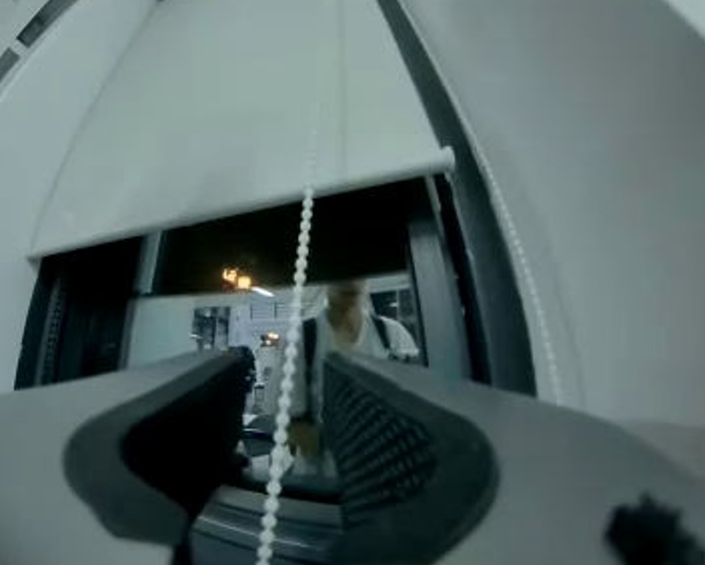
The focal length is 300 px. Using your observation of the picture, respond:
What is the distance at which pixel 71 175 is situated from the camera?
1.407 ft

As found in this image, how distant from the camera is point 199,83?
1.293 feet

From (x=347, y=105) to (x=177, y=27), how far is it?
663 mm

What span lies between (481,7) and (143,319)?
0.811 m

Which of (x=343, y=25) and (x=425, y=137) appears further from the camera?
(x=343, y=25)

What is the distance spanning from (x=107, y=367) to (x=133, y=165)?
18.26 inches

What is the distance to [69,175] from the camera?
43.1cm

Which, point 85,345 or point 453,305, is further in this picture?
point 85,345

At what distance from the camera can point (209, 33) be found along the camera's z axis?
0.447 metres

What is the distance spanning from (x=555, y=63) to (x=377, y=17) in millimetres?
385

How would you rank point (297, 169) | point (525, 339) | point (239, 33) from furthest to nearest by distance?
point (239, 33)
point (297, 169)
point (525, 339)

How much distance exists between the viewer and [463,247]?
279mm

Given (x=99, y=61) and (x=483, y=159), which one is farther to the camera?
(x=99, y=61)

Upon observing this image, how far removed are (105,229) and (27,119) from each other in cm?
39.2

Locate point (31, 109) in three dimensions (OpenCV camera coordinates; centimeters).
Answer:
(-67.3, -32.6, 34.0)

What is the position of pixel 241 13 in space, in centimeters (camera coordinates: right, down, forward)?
(-21.7, -56.5, 44.4)

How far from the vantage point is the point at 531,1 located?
0.299ft

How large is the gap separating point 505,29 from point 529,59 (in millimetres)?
29

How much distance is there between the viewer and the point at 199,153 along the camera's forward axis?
342 mm

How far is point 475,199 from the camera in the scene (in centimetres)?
27.6

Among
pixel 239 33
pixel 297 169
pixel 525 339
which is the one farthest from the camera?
pixel 239 33

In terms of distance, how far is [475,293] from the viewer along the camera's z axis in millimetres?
261

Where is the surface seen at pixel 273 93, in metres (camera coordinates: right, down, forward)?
(-0.100, -0.253, 0.342)
